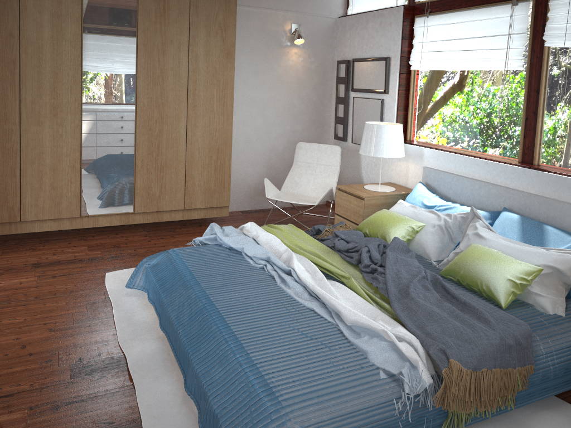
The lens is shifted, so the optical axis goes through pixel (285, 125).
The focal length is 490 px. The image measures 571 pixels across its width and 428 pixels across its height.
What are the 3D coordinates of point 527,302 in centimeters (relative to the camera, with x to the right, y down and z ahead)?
(128, 94, 258)

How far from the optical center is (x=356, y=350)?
2.07 m

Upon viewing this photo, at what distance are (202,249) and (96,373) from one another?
102 centimetres

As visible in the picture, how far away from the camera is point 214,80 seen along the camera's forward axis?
445cm

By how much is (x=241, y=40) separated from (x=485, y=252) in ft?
10.8

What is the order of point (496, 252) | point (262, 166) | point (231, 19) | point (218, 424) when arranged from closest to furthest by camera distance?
point (218, 424) < point (496, 252) < point (231, 19) < point (262, 166)

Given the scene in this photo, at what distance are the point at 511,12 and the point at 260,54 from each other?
256 cm

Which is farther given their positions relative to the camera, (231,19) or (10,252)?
(231,19)

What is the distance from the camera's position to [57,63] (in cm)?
388

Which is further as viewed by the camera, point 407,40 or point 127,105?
point 407,40

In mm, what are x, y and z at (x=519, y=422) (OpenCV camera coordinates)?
(1005, 1274, 2090)

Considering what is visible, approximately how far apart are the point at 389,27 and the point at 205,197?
2402 millimetres

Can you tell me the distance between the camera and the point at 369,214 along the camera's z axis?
13.4ft

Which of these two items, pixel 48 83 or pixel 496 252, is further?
pixel 48 83

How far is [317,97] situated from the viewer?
5612mm

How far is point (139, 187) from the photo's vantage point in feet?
14.0

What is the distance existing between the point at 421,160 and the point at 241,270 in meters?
2.12

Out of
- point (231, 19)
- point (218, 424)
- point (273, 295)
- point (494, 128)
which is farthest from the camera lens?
point (231, 19)

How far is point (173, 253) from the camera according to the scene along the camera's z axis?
3124 millimetres

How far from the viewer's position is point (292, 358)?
6.53ft

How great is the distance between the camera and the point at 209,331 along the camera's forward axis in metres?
2.22

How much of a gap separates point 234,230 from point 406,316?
153 centimetres

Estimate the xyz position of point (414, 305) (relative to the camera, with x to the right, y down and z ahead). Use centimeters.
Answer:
(59, 82, 221)
